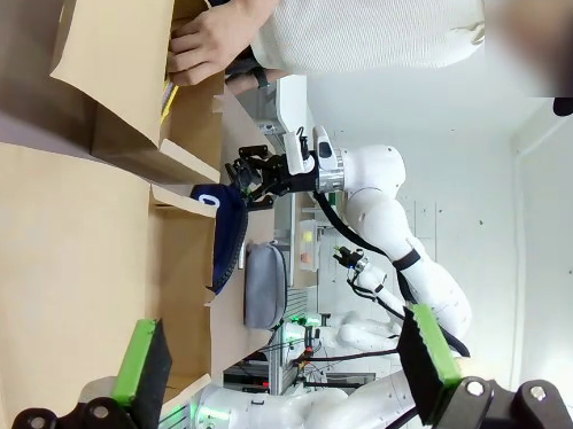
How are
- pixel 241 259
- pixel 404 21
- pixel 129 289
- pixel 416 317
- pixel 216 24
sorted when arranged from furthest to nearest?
pixel 241 259, pixel 404 21, pixel 216 24, pixel 129 289, pixel 416 317

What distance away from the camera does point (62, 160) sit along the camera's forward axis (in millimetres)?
270

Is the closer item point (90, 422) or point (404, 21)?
point (90, 422)

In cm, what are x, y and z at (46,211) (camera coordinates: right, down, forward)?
(-16.6, -0.2, 25.6)

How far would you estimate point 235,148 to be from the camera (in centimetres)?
91.3

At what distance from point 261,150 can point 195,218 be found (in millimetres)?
307

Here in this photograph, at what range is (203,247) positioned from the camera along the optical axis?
0.57 metres

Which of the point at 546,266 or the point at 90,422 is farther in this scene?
the point at 546,266

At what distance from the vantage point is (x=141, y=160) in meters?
0.44

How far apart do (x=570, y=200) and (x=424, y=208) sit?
1.28 m

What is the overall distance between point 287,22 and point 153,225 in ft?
1.59

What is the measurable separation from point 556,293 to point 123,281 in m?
3.24

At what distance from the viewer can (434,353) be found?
0.360ft

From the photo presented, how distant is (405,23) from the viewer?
73.1cm

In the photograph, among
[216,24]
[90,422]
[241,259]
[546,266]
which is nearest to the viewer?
[90,422]

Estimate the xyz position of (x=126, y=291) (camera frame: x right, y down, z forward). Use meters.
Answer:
(-0.142, 0.070, 0.349)

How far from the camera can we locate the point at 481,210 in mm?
3394

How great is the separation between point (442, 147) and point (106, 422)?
3809mm

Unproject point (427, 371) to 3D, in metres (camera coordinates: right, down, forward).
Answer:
(0.041, 0.045, 0.109)

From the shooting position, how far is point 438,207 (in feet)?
11.40

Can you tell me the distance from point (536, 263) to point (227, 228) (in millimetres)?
3189

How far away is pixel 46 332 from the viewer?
0.24 metres
